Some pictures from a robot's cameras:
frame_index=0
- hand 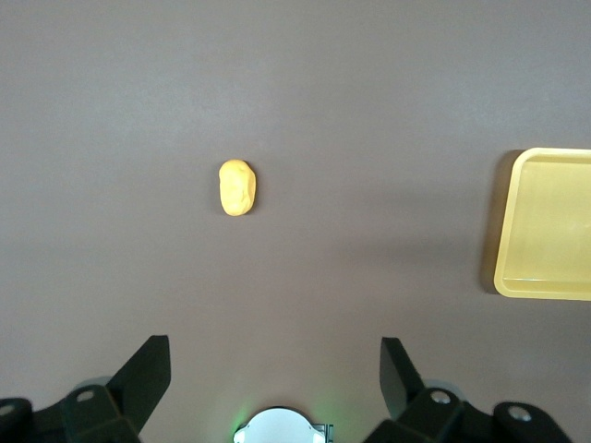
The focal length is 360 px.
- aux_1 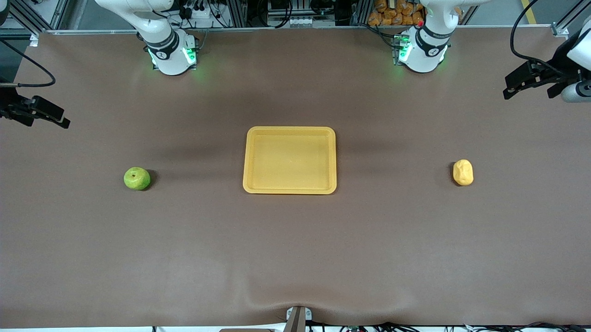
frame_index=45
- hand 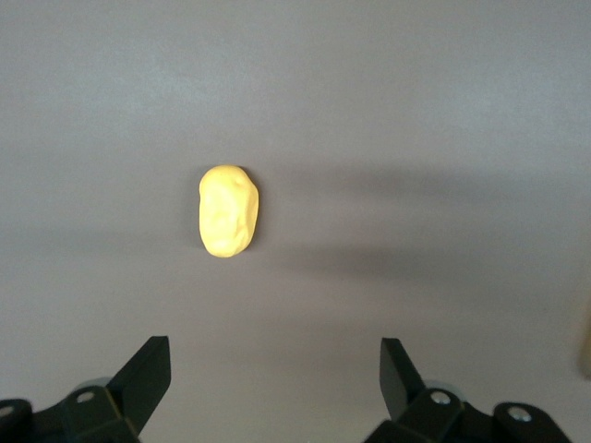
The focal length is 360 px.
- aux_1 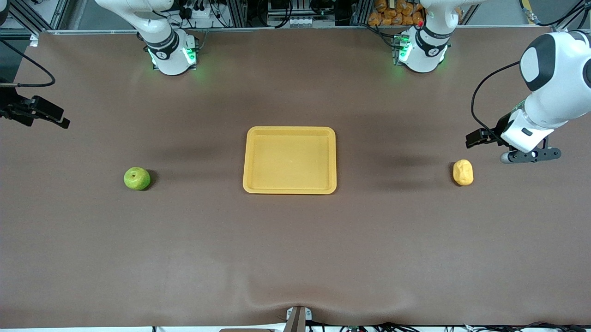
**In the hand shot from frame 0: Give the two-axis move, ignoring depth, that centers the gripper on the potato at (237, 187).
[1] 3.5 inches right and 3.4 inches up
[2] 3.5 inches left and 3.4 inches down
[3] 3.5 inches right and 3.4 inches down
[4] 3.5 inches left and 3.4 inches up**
4

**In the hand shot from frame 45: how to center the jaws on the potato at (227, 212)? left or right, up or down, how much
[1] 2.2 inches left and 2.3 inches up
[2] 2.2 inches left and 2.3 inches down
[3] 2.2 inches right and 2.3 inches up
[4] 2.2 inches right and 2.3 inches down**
1

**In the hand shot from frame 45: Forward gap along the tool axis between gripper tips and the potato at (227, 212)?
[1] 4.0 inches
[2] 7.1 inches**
2

